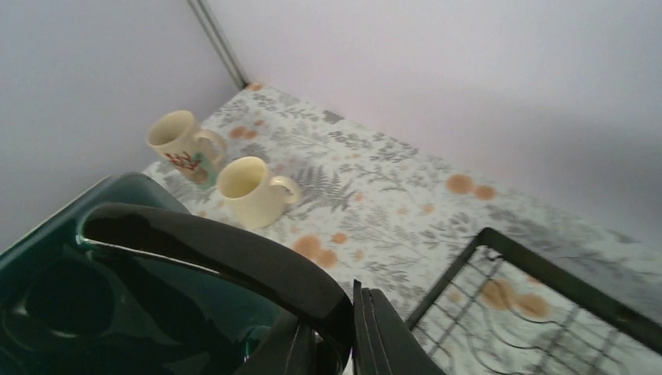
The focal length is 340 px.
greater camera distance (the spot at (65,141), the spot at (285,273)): The spot at (65,141).
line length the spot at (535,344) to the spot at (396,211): 248 mm.
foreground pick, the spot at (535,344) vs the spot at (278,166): The spot at (535,344).
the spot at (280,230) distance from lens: 574 mm.
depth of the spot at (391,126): 613 mm.
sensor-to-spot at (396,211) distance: 536 mm.
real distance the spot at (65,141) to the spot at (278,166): 450 mm.
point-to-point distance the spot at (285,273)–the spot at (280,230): 506 mm.
